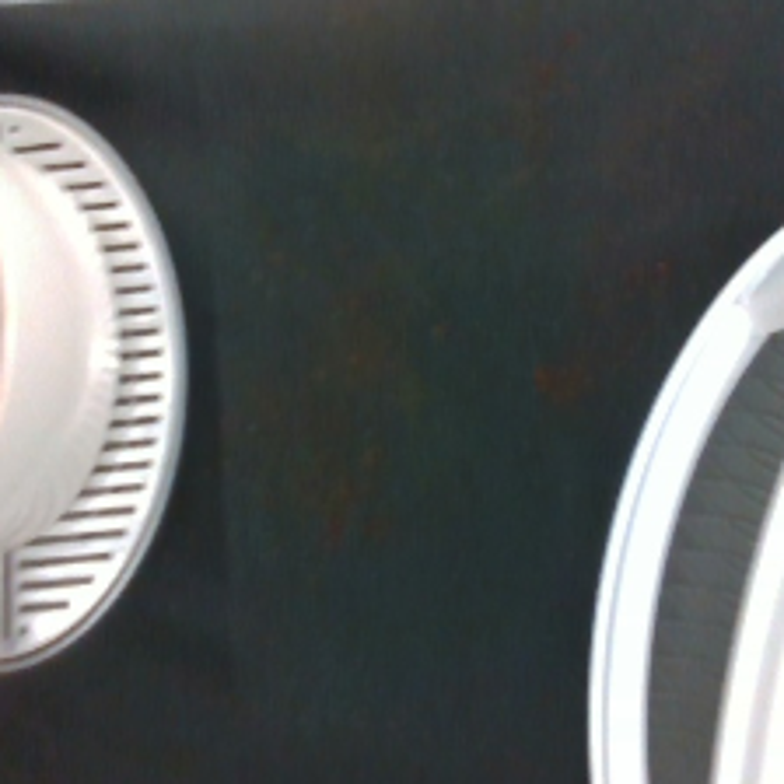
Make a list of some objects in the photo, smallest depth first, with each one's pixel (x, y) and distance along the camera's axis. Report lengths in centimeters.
white round plastic object: [57, 334]; 28.9 cm
white slotted plastic disc: [92, 337]; 32.1 cm
white round plastic object: [747, 316]; 33.3 cm
white slotted plastic disc: [687, 649]; 34.1 cm

